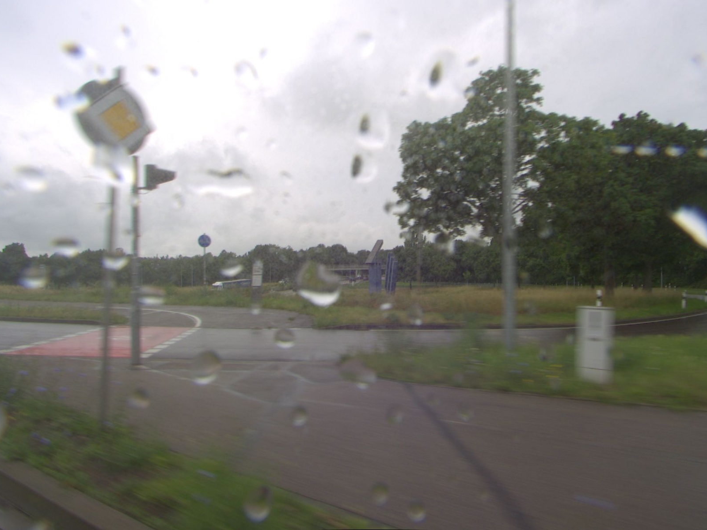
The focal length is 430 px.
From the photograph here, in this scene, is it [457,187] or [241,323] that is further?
[457,187]

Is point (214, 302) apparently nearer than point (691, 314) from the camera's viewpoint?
Yes

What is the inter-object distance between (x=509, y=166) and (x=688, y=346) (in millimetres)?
4460

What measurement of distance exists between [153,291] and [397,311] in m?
14.9

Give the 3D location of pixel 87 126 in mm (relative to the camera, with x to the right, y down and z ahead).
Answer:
(-2100, -1052, 3535)

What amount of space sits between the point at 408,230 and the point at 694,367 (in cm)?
1455

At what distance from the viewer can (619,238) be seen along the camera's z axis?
82.6ft

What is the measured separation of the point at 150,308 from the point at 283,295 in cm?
672

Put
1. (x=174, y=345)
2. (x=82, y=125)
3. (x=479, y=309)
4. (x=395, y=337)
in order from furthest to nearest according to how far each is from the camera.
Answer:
(x=479, y=309)
(x=174, y=345)
(x=395, y=337)
(x=82, y=125)

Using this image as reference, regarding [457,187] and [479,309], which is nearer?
[479,309]

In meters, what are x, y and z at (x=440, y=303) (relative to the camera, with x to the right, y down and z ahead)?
(3.87, 1.62, 18.96)

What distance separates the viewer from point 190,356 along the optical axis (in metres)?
8.81

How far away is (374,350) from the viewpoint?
7.97 m

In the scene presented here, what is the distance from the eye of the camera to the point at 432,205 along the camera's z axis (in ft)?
65.1

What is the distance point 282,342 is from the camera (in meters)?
10.9

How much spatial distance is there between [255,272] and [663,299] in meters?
25.3

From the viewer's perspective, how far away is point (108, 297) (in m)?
22.2

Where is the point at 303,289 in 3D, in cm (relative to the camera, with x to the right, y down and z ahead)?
(-262, 128, 2293)

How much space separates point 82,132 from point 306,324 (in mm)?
12163

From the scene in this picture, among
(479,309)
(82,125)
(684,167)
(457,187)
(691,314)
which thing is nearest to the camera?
(82,125)

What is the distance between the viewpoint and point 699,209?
2266cm

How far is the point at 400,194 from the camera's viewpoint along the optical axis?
21.3 metres

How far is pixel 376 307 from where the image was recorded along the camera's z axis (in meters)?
19.2
